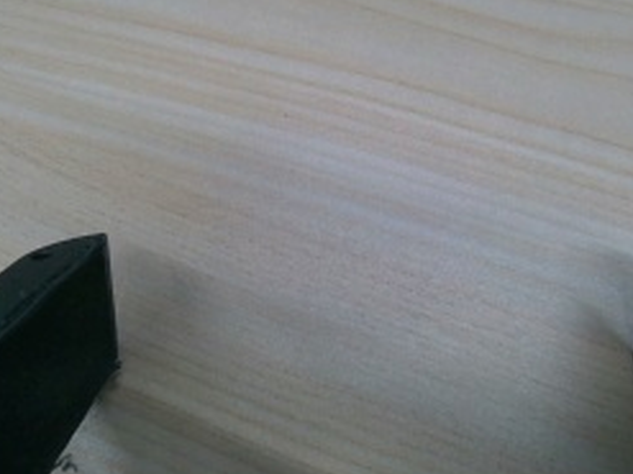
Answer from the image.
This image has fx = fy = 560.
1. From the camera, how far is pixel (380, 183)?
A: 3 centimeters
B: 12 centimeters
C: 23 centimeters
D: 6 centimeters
B
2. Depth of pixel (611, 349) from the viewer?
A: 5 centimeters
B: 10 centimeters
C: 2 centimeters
B
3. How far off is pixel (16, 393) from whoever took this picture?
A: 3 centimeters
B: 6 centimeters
B
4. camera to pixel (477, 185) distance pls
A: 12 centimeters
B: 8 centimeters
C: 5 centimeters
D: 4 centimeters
A
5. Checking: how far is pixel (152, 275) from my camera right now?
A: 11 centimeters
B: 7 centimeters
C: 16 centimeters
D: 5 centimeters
A
